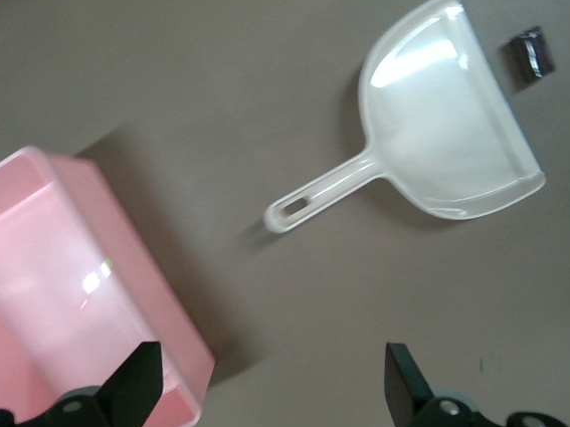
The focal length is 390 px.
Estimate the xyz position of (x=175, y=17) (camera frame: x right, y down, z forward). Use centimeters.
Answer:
(-12.6, -22.6, 45.4)

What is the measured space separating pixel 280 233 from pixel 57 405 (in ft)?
1.202

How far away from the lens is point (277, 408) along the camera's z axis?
0.491 meters

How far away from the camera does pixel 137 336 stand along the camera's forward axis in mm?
496

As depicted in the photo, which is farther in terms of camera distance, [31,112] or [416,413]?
[31,112]

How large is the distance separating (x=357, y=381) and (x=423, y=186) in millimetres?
254

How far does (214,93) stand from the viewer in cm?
45.9

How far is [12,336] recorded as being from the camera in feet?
1.670

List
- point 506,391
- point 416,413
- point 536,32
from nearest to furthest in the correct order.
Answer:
1. point 416,413
2. point 536,32
3. point 506,391

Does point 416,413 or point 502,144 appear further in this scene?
point 502,144

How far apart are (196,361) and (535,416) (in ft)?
1.338

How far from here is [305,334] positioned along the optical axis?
47.8 cm

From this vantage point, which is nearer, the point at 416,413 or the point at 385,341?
the point at 416,413

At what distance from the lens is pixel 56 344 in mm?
505

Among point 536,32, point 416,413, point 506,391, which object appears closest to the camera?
point 416,413

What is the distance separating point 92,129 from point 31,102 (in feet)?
0.265

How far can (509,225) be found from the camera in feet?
1.472

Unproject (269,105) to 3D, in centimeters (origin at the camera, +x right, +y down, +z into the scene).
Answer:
(-1.7, -12.5, 45.5)

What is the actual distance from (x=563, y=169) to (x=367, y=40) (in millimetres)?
271

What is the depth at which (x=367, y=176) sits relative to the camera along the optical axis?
0.445 metres

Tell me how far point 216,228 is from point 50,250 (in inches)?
8.38

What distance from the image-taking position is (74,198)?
15.66 inches

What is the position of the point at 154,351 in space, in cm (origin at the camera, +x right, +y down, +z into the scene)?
(-4.9, 5.1, 14.5)
